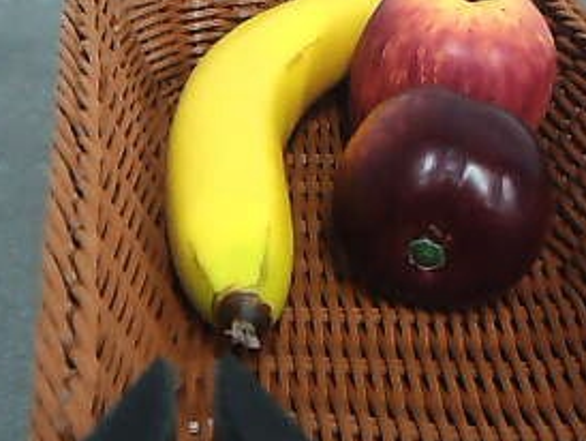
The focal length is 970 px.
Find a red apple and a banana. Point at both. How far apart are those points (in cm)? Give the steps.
Red apple: at (463, 33), depth ≈ 31.9 cm
Banana: at (244, 99), depth ≈ 32.0 cm
Offset across the image ≈ 7.5 cm
Depth offset = 32.0 − 31.9 = 0.1 cm
Straight-line distance = √(offset across the image² + depth offset²) = √(7.5² + 0.1²) = 7.5 cm
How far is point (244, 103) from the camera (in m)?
0.32
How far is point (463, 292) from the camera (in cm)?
28.1
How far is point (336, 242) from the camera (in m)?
0.32
